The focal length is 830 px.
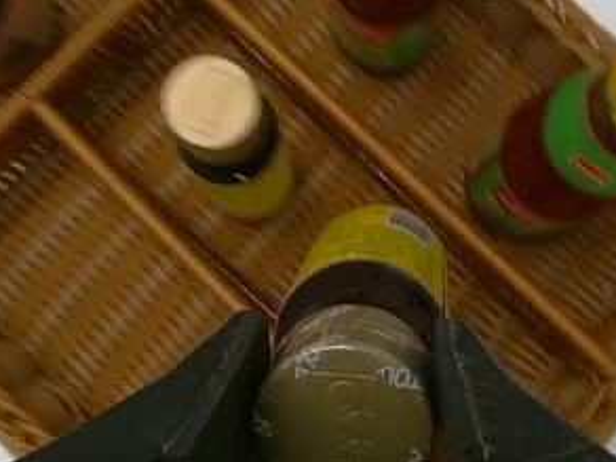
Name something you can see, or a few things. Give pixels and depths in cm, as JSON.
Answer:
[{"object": "small dark yellow-labelled bottle", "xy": [370, 254], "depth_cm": 18.2}]

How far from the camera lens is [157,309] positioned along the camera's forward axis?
0.394 meters

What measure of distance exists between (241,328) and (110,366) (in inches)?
10.76

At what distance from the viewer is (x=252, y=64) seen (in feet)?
1.321

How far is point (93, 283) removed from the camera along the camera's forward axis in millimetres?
396

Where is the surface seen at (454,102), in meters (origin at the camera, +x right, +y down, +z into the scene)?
(0.072, -0.063, 0.401)

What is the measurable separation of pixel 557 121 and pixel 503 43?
6.21 inches

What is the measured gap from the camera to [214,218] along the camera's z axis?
39.7 centimetres

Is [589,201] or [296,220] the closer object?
[589,201]

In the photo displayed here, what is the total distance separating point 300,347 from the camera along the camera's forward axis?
0.132 meters

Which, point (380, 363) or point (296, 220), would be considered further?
point (296, 220)

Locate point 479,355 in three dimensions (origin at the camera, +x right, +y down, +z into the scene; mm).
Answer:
(25, 18, 117)

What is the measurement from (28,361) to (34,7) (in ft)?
0.514

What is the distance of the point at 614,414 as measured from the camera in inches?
13.09

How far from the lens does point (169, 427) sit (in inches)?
3.67

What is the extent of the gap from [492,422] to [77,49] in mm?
298

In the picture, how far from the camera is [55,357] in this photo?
0.392 meters

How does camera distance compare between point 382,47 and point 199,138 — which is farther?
point 382,47
